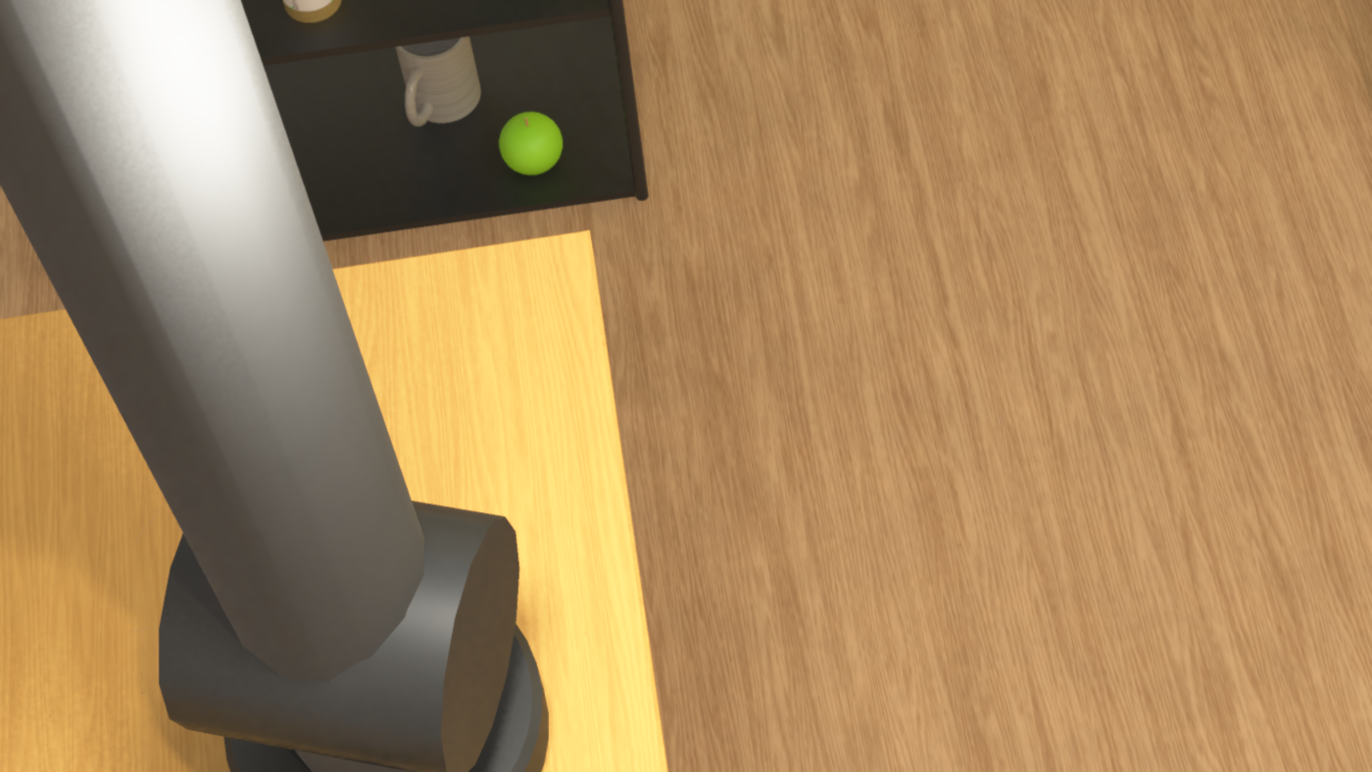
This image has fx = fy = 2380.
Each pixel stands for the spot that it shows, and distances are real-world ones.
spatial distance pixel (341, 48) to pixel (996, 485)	69 cm
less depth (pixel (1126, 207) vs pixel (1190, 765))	pixel (1190, 765)
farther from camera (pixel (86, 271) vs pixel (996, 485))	pixel (996, 485)
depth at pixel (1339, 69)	232 cm
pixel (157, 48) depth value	62 cm
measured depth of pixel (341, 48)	206 cm
